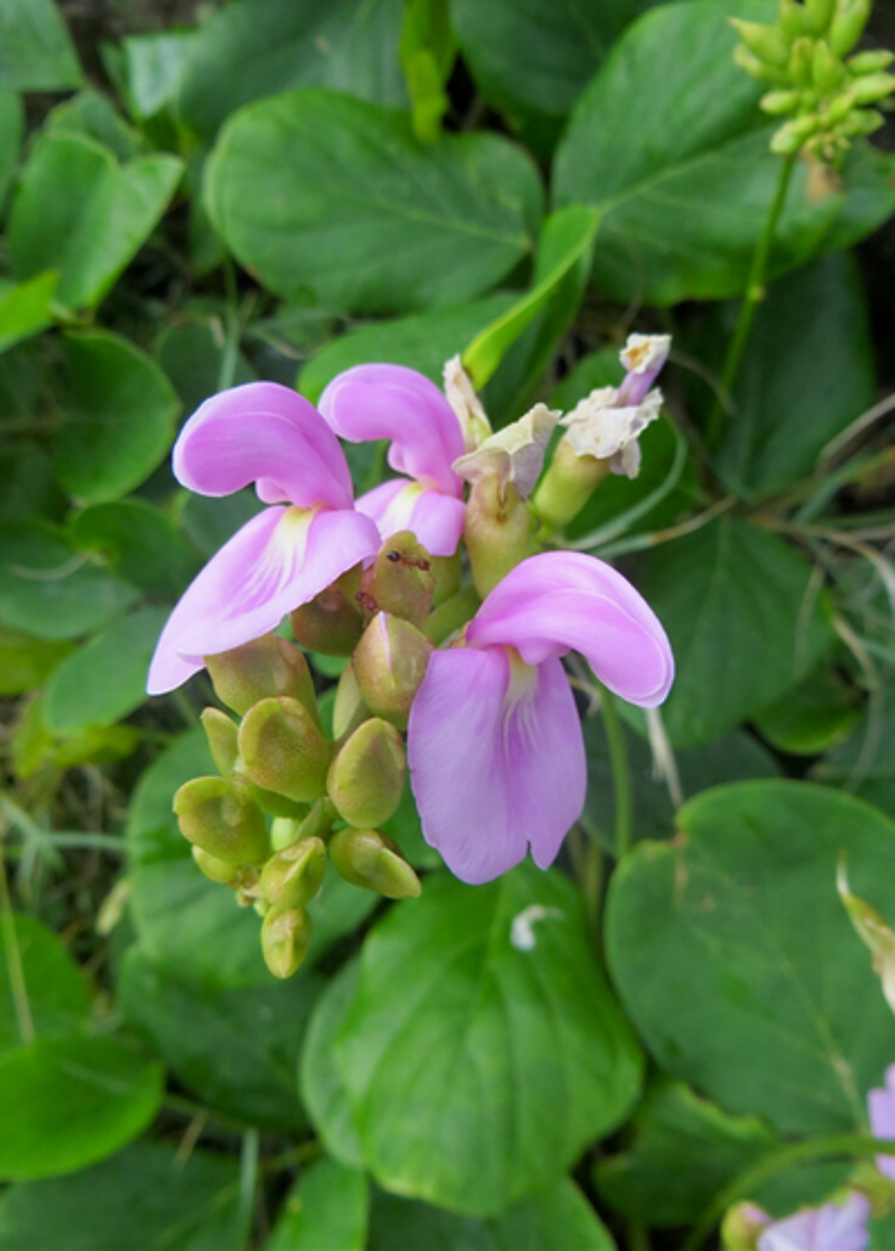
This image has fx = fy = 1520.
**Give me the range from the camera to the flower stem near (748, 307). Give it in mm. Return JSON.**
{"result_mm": 189}

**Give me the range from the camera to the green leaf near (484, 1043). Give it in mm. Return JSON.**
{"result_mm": 185}

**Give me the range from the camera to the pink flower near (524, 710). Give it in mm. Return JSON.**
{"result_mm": 129}

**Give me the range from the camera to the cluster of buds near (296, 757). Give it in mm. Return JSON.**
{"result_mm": 122}

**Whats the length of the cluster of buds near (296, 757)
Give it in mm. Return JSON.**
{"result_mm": 36}

